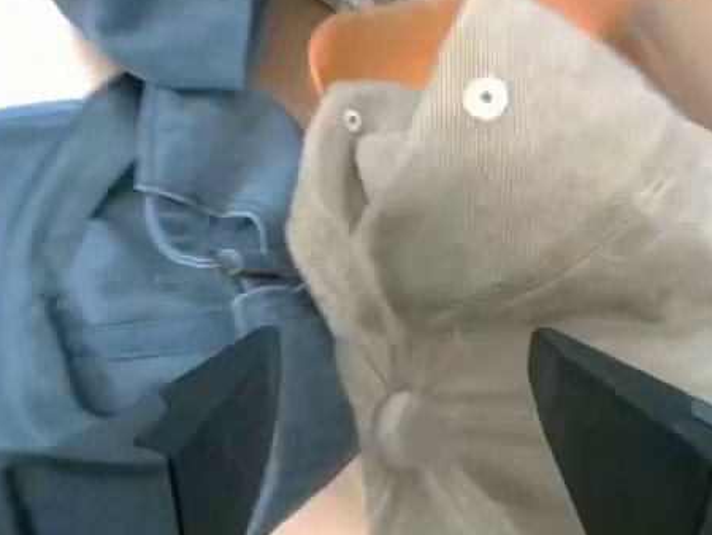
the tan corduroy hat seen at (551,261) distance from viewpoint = 10.9cm
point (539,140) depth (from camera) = 10.1cm
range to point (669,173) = 10.2cm
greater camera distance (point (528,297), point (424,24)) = point (424,24)
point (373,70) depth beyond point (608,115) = 11.3cm
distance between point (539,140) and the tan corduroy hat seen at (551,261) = 2.6cm
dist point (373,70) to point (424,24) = 2.9cm
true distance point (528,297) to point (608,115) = 4.1cm
